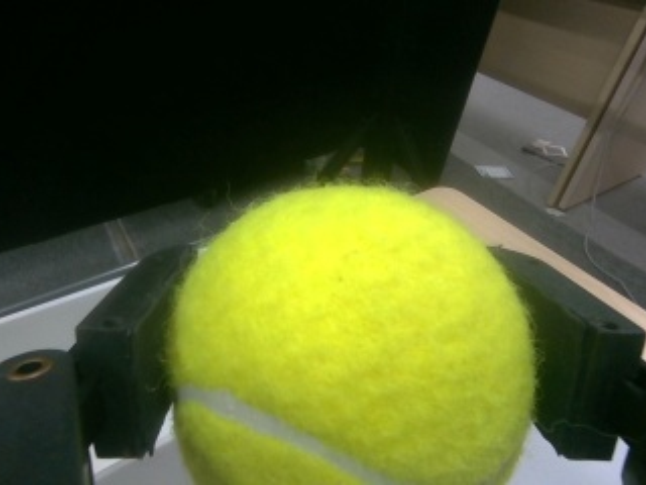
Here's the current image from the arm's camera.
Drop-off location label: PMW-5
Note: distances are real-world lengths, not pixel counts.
Question: How far are the spot at column 400, row 245 and the spot at column 491, row 158 from each other?
Answer: about 2019 millimetres

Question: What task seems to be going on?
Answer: Gripping a tennis ball.

Question: what's the real distance the spot at column 457, row 364 to the tennis ball at column 352, row 338
Answer: about 16 millimetres

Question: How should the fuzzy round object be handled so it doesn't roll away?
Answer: Keep a steady grip on both sides and set it down gently where it can't roll.

Question: Tell me the distance from the viewpoint to the tennis ball at column 352, row 338.
Answer: about 60 millimetres

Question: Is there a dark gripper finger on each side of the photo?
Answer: Yes, there is a dark gripper finger on each side.

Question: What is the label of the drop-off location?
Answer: The drop-off location is labelled PMW-5.

Question: I'm wondering how far the spot at column 83, row 251 is from the spot at column 289, row 102.
Answer: about 757 millimetres

